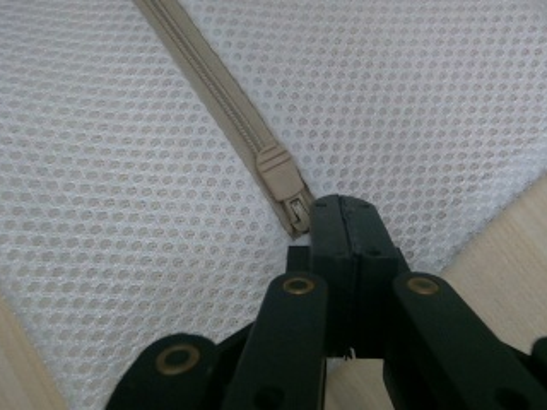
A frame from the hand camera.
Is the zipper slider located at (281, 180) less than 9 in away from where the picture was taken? yes
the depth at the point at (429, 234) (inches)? The point at (429, 234) is at a depth of 4.4 in.
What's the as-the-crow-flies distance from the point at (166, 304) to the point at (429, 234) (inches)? The actual distance between the point at (166, 304) and the point at (429, 234) is close to 3.2 in.
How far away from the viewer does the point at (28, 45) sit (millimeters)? Seen from the camera, the point at (28, 45) lies at a depth of 132 mm.
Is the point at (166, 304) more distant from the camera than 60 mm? yes
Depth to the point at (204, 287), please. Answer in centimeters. The point at (204, 287) lies at roughly 10.1 cm from the camera.
